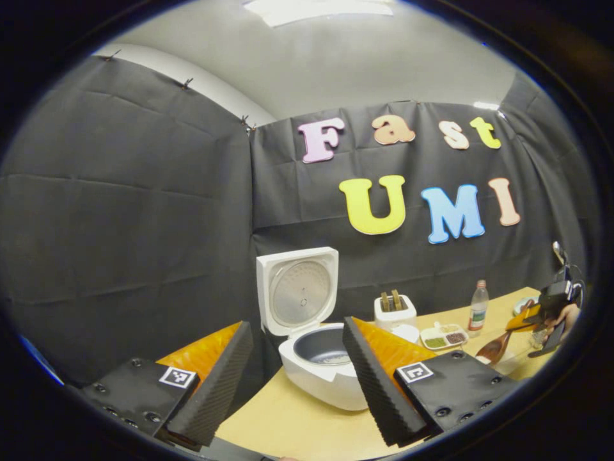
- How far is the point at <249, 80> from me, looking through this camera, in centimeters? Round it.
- about 211 centimeters
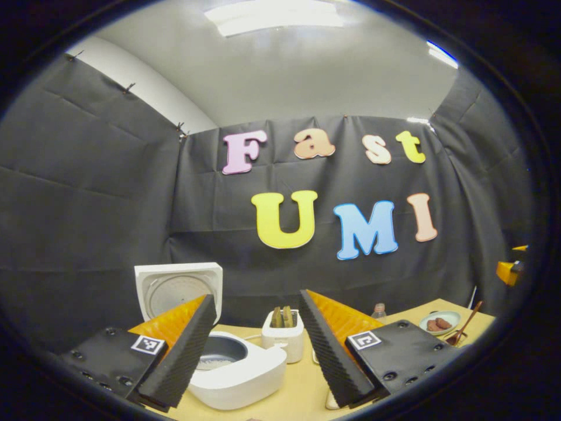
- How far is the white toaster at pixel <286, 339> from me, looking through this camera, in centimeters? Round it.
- about 42 centimeters
